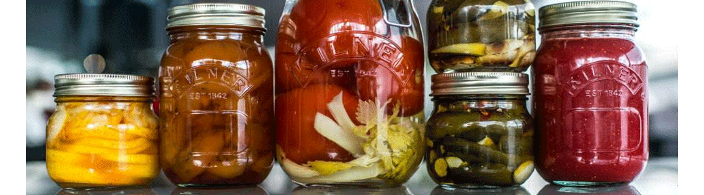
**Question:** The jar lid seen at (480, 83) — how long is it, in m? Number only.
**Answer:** 0.073

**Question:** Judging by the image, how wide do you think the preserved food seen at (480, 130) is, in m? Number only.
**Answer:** 0.080

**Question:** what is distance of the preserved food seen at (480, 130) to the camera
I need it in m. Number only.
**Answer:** 0.788

